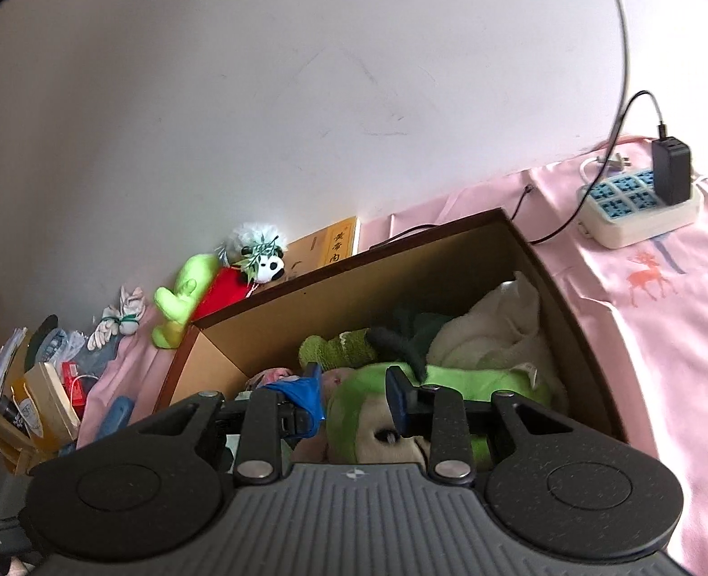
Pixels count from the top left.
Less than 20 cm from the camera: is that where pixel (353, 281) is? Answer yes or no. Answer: no
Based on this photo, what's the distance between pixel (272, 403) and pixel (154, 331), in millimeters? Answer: 564 mm
